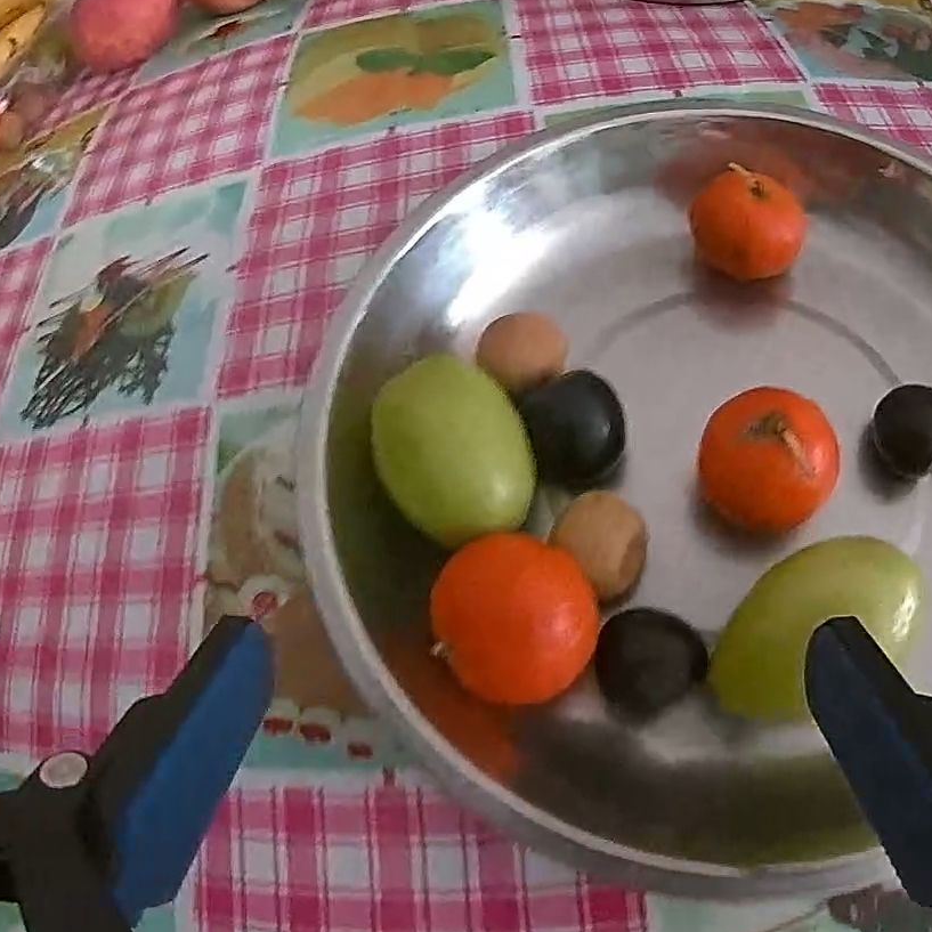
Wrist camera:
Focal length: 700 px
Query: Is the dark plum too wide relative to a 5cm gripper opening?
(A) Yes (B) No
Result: B
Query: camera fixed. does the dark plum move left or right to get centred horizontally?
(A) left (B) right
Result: A
